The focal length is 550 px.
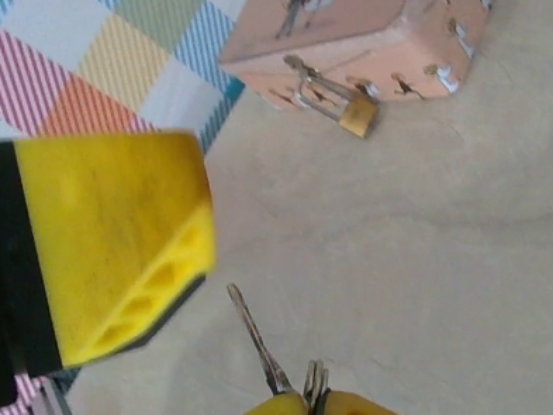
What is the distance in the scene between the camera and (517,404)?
28.9 centimetres

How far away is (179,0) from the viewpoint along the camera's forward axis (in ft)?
2.313

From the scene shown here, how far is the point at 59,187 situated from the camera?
12.9 cm

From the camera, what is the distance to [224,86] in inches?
30.00

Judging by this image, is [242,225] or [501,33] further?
[242,225]

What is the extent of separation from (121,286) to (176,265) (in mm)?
13

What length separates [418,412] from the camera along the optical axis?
328 mm

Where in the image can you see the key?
(256, 334)

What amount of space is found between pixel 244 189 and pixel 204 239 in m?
0.473

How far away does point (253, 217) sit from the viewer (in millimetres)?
551

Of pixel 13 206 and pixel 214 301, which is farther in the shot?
pixel 214 301

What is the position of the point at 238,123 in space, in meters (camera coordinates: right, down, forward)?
(-0.044, -0.100, 0.662)

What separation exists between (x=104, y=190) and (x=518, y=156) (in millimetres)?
312

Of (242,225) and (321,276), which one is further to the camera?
(242,225)

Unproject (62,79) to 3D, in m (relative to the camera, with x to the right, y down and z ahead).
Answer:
(-0.247, -0.148, 0.656)

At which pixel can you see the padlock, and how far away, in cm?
[356, 116], 47.5 cm

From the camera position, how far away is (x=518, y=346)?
11.91 inches

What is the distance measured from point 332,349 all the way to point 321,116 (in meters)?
0.243

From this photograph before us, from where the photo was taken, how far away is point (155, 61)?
2.318 ft
